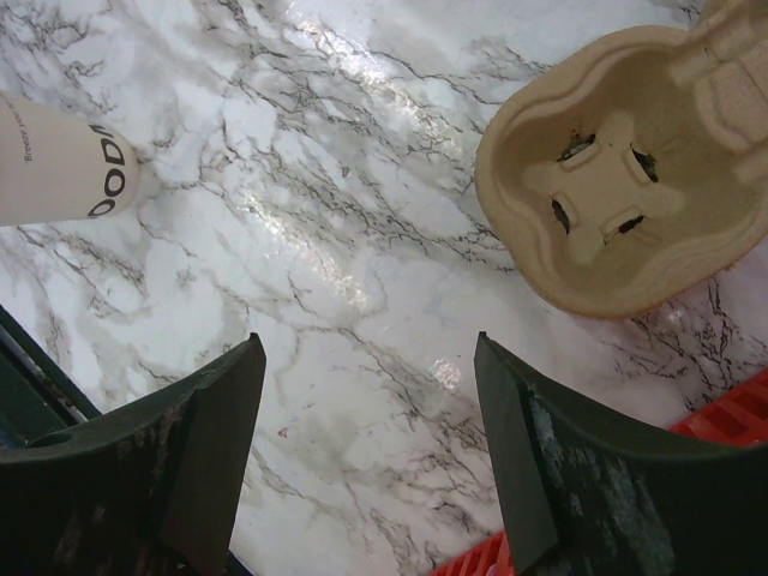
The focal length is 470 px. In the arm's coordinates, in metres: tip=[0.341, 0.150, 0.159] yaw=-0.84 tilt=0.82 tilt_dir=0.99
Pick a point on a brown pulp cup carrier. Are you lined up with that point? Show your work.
Brown pulp cup carrier: at (624, 193)
Going straight down, the gripper lands at: (439, 302)
Gap right in the picture: about 0.095 m
Gap up in the picture: about 0.058 m
Picture right, in the arm's axes = (cos(yaw), sin(yaw)) = (cos(-0.84), sin(-0.84)) = (0.667, -0.745)
Picture up, in the arm's axes = (-sin(yaw), cos(yaw)) = (0.745, 0.667)
Move = gap right * picture right + gap up * picture up = 0.095 * (0.667, -0.745) + 0.058 * (0.745, 0.667) = (0.107, -0.032) m
Target = tip + move = (0.341, 0.150) + (0.107, -0.032) = (0.448, 0.118) m
Length of the move = sqrt(0.107^2 + (-0.032)^2) = 0.112 m
Lined up (within 0.02 m)? 0.112 >= 0.02, so no
